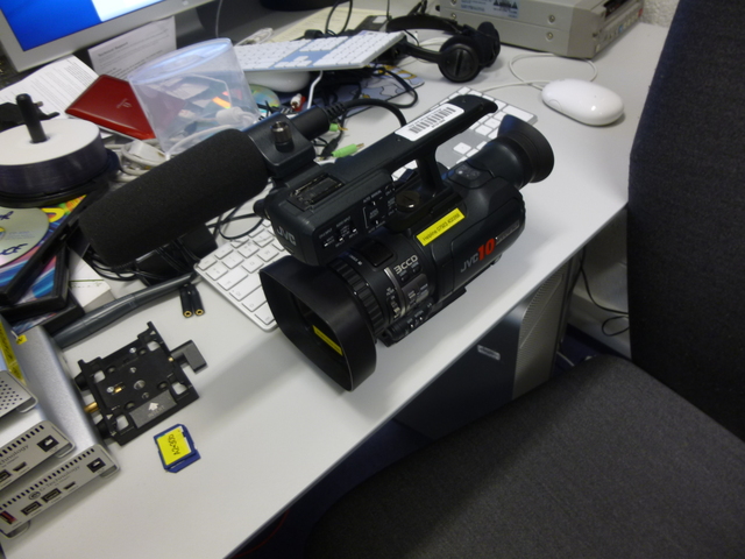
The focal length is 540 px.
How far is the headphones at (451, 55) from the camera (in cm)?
78.6
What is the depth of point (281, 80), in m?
0.788
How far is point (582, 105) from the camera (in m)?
0.643
